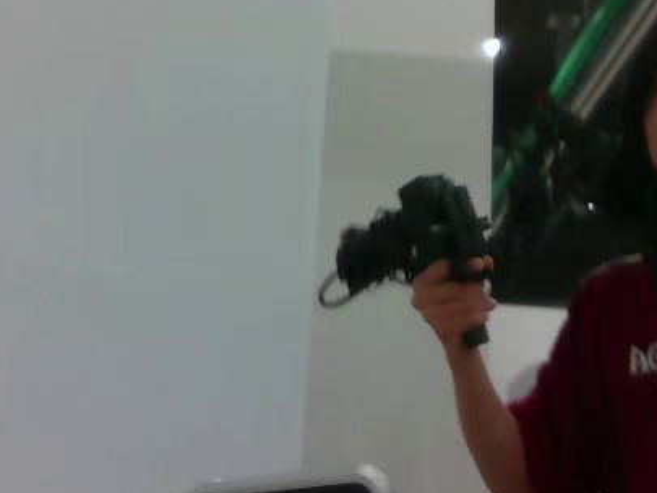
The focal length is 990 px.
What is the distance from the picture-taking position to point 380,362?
73.66 inches

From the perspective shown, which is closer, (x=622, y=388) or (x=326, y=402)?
(x=622, y=388)

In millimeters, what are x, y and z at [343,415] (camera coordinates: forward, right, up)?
(1840, 26, -313)

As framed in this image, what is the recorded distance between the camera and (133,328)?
0.86 metres

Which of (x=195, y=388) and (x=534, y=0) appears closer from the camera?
(x=195, y=388)

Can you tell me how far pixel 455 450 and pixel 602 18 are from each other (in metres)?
2.96

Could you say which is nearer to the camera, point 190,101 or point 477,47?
point 190,101

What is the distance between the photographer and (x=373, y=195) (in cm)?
194.7

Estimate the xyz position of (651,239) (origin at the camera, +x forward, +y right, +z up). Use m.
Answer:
(1.164, 0.367, 0.009)

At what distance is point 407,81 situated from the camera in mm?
2017

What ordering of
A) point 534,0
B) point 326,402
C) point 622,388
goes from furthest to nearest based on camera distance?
1. point 534,0
2. point 326,402
3. point 622,388

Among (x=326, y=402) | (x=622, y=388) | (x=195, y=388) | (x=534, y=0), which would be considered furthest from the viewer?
(x=534, y=0)

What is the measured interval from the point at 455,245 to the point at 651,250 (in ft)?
0.89

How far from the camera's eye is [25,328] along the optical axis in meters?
0.84

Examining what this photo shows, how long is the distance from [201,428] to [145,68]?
345mm

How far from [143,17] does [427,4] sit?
4.003 ft

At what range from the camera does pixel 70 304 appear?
85.4 cm

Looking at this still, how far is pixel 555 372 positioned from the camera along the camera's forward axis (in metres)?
1.19

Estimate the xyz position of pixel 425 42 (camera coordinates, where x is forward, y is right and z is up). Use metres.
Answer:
(2.043, 0.200, 0.420)

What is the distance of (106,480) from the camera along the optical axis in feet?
2.68

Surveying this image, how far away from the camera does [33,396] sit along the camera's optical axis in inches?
32.50

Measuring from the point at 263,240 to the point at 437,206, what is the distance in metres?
0.22

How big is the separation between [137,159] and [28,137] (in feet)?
0.33
